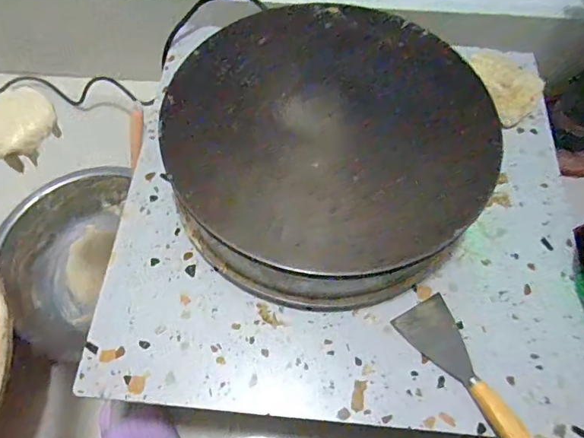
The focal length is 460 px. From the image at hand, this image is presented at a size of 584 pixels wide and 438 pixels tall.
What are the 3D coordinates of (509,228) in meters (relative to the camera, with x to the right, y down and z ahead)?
(0.288, 0.013, 0.623)

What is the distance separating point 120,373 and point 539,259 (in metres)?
0.536

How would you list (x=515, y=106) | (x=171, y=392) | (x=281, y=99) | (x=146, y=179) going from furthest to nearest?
1. (x=515, y=106)
2. (x=146, y=179)
3. (x=281, y=99)
4. (x=171, y=392)

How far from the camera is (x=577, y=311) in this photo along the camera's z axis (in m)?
0.572

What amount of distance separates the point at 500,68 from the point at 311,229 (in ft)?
1.564

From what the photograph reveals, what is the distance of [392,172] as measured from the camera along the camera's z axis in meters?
0.515

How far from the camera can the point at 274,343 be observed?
0.538 m

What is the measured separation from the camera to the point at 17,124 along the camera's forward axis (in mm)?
492

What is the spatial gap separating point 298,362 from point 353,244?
0.153 metres

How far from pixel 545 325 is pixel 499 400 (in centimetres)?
11.8

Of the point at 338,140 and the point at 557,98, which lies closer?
the point at 338,140

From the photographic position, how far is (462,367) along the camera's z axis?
52.8 centimetres

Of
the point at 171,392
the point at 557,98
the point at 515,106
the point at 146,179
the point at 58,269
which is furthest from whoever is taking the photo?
the point at 557,98

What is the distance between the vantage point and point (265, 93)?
56.4cm

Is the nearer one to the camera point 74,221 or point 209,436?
point 209,436

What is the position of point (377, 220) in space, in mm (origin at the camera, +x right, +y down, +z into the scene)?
(92, 1, 503)

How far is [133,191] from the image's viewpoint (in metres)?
0.628

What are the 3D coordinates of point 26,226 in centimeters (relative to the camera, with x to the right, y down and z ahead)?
(-48.0, 1.4, 82.6)

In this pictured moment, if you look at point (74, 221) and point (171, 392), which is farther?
point (74, 221)

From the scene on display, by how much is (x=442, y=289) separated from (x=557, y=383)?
0.524ft

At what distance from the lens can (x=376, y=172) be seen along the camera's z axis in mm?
516

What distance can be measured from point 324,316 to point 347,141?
0.208m

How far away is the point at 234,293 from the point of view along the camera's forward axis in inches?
22.17
